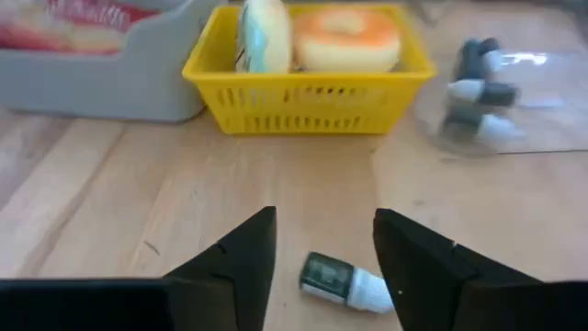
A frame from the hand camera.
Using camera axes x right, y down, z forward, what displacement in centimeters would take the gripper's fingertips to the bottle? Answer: [1.3, 3.3, 2.6]
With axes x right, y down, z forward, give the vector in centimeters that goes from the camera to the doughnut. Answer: [3.5, -8.7, 19.7]
